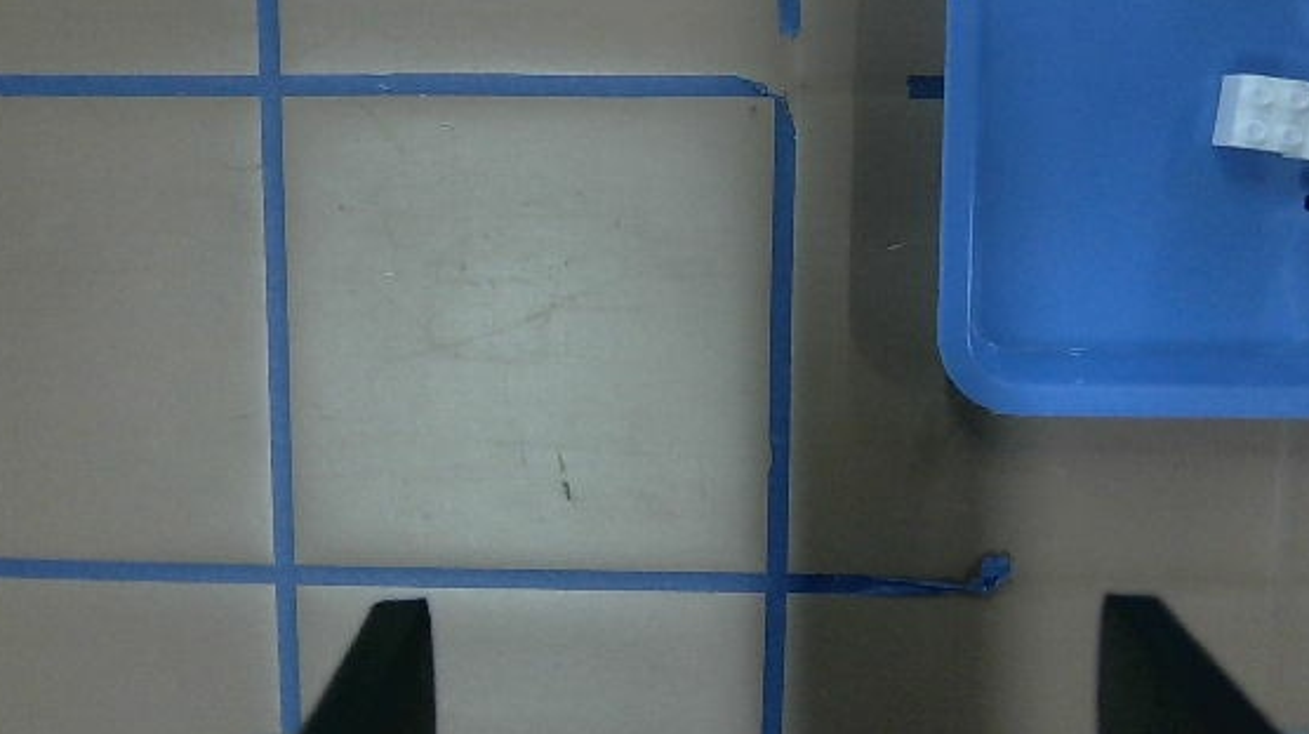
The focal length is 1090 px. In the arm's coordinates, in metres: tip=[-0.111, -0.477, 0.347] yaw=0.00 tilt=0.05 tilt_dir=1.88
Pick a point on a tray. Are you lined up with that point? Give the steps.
Tray: at (1055, 118)
Spot straight below the gripper: (731, 291)
Gap right in the picture ≈ 0.151 m
Gap up in the picture ≈ 0.078 m
Picture right, in the arm's axes = (cos(yaw), sin(yaw)) = (cos(0.00), sin(0.00)) = (1.000, 0.000)
Picture up, in the arm's axes = (-sin(yaw), cos(yaw)) = (0.000, 1.000)
Move = gap right × picture right + gap up × picture up = 0.151 × (1.000, 0.000) + 0.078 × (0.000, 1.000) = (0.151, 0.078) m
New position = tip + move = (-0.111, -0.477) + (0.151, 0.078) = (0.040, -0.399) m
Distance to move = √(0.151² + 0.078²) = 0.170 m
Lined up (within 0.02 m)? 0.170 ≥ 0.02, so no
